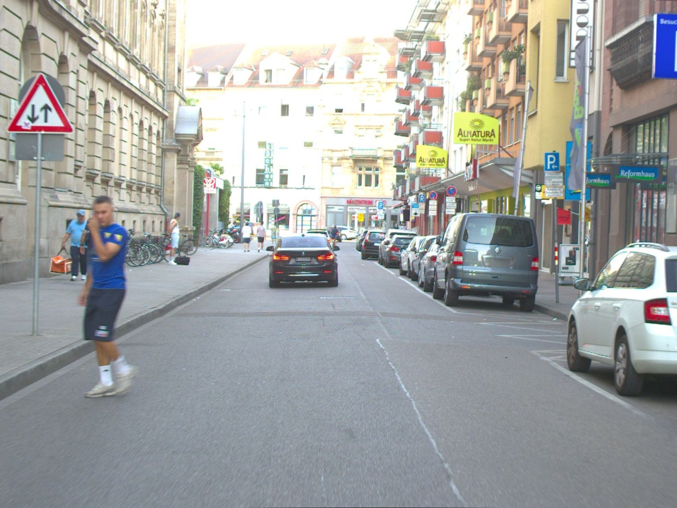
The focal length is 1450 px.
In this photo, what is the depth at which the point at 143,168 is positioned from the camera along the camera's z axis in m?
59.7

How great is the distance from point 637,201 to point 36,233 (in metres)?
14.3

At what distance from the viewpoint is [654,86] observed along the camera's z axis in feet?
108

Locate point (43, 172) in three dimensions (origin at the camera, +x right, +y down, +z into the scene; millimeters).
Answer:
(-7196, -1984, 35513)

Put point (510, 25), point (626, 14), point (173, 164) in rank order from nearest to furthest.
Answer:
point (626, 14) < point (510, 25) < point (173, 164)

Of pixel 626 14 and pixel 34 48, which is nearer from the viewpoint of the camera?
pixel 34 48

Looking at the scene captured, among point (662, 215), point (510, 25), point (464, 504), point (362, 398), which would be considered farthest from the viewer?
point (510, 25)

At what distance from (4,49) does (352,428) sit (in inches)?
860

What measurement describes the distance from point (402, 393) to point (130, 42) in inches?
1695

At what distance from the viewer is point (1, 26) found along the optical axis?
1205 inches

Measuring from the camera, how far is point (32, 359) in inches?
578

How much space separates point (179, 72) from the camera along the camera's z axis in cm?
7079

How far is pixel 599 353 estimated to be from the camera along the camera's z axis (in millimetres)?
15416

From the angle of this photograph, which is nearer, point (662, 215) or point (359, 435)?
point (359, 435)

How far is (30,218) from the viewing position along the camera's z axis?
31.7 meters

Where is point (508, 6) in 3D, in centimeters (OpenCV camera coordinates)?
(698, -1005, 5929)

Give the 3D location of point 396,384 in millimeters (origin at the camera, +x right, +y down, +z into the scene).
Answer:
(563, 1248, 13997)

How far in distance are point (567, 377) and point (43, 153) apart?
891 inches

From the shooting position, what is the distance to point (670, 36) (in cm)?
2708

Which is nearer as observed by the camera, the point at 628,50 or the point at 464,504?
the point at 464,504

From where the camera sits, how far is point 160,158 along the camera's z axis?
64.4 metres

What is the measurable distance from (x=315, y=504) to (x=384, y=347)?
10081 mm

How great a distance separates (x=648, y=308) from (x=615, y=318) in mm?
1226
